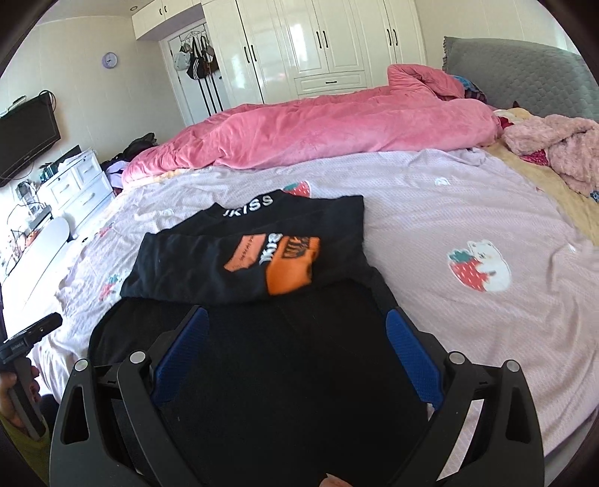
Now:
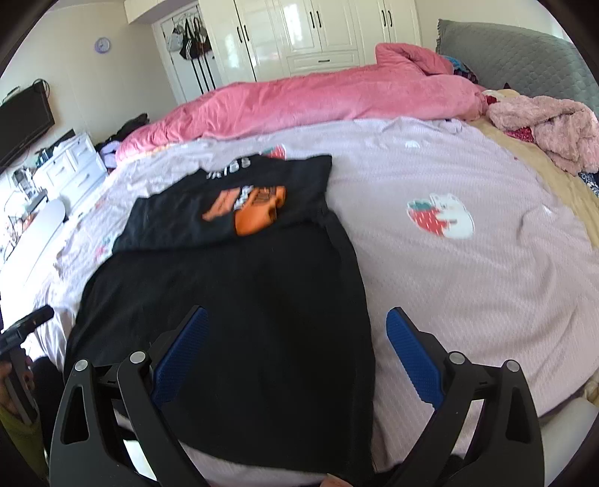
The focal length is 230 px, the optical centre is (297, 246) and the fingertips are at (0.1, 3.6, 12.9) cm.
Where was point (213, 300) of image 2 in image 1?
[246, 373]
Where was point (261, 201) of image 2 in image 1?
[293, 254]
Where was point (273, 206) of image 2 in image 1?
[309, 263]
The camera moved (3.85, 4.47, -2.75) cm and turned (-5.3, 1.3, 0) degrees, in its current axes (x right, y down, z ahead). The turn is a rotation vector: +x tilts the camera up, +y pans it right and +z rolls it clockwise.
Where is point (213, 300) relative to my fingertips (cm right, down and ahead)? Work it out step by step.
In image 1: (246, 373)
Lens distortion: too large to triangulate
Depth by eye ≈ 21.6 cm
Right of the camera ≈ -8.4 cm
Down from the camera ≈ 5.4 cm
Offset = (right, down, depth) - fingertips = (-8.4, 5.4, 21.6) - (0.1, 3.6, 12.9) = (-8.5, 1.8, 8.7) cm
If I closed now, would that point be between the fingertips? no
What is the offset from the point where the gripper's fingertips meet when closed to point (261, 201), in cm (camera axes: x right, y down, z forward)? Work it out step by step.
In image 1: (293, 254)
Lens distortion: small
Corrected for the turn = (293, 254) rotated by (5.3, -1.3, 0) degrees = (288, 233)
Shift in y = 233 - 201 = 32 px
Pixels from centre = 233 - 246 = -13 px
Depth = (focal length × move down - pixels from centre × move ahead) / shift = (230 × 4.47 - (-13) × (-2.75)) / 32 = (1028.1 - 35.75) / 32 = 992.35 / 32 = 31.0 cm
Right of the camera ≈ -5.0 cm
Down from the camera ≈ -6.2 cm
Offset = (right, down, depth) - fingertips = (-5.0, -6.2, 31.0) - (0.1, 3.6, 12.9) = (-5.1, -9.8, 18.1) cm
If I closed now, would that point be between the fingertips? no
